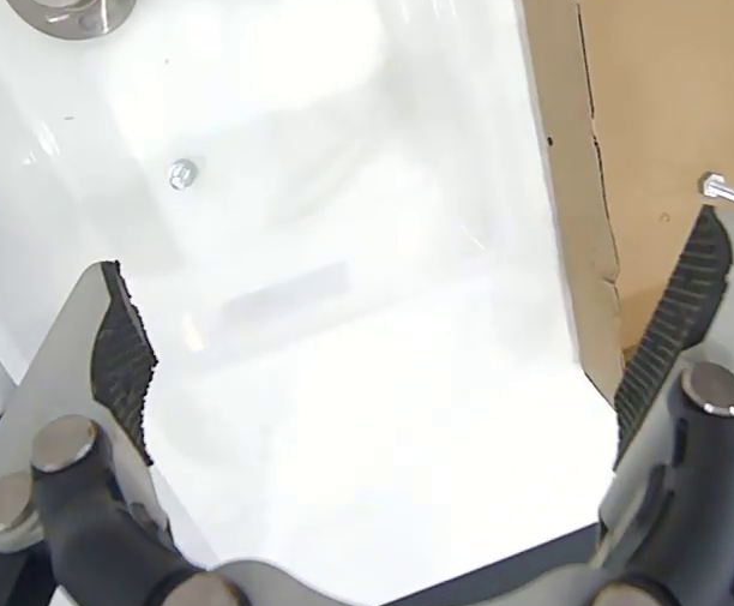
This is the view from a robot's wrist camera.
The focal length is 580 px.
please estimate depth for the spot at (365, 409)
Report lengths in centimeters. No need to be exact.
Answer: 38 centimeters
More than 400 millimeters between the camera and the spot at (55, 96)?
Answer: No
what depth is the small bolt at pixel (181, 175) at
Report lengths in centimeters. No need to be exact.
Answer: 29 centimeters
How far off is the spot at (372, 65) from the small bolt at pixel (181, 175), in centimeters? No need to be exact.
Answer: 11 centimeters
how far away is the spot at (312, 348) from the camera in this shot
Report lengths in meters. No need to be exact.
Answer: 0.35 meters
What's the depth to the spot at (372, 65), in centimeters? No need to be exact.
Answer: 28 centimeters
